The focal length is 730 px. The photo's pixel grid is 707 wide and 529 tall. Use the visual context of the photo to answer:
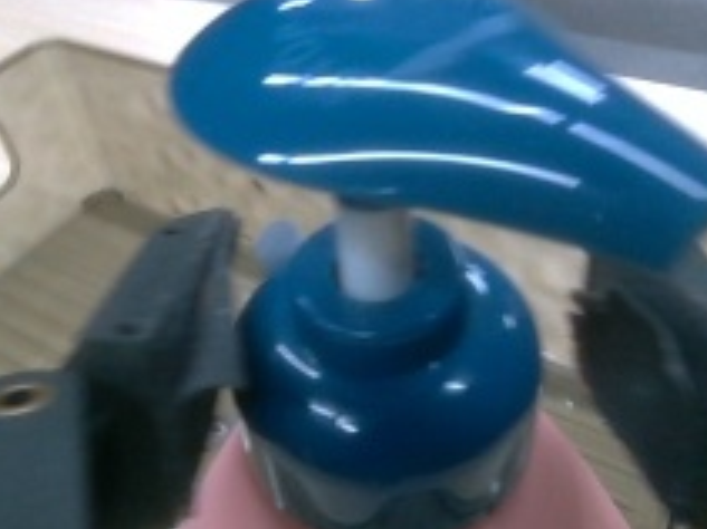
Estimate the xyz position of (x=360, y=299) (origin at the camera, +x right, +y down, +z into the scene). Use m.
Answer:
(0.001, 0.003, 0.066)

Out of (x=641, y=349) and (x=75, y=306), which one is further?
(x=75, y=306)

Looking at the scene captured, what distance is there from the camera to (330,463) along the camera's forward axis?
67mm

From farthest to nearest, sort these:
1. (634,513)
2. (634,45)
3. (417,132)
(634,45), (634,513), (417,132)

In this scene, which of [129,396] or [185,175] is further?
[185,175]

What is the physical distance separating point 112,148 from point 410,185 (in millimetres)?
284

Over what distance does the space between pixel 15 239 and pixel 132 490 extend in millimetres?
256

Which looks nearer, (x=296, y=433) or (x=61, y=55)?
(x=296, y=433)

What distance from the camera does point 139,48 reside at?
433mm

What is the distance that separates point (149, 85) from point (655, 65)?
5.294 feet

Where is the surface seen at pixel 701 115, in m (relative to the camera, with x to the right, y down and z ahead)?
(0.163, -0.070, 0.340)

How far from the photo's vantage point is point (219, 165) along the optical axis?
0.913ft

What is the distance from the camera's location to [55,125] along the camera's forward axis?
0.959 feet

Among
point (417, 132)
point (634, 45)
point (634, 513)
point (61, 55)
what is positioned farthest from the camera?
point (634, 45)

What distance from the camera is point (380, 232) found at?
0.061m

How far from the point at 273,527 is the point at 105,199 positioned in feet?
0.897

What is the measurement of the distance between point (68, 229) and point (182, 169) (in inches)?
2.48

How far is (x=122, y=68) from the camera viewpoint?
26.9cm

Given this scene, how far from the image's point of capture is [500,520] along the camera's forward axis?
0.088 m

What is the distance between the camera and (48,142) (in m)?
0.293

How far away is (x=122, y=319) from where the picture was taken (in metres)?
0.071

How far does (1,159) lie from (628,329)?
1.135 feet

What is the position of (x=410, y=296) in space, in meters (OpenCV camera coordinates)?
(0.005, 0.003, 0.066)
